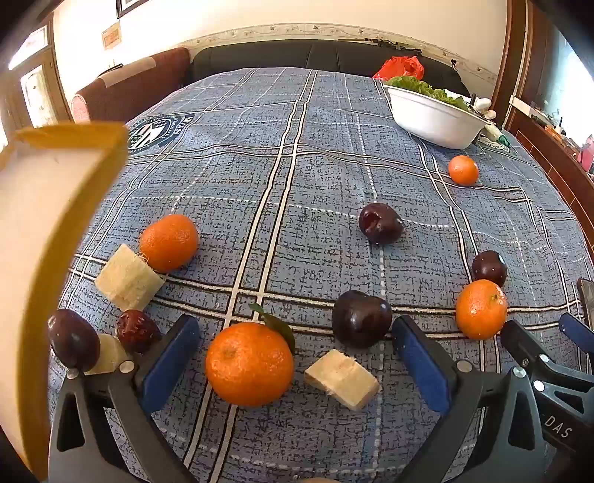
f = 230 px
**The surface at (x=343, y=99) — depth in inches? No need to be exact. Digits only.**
13

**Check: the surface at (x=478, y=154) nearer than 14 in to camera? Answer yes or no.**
yes

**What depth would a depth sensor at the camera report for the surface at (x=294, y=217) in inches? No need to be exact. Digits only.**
6

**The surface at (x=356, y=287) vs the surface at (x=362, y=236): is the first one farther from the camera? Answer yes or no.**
no

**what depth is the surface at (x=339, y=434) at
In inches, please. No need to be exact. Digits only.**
3

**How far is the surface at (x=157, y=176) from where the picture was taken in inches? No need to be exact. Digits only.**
8

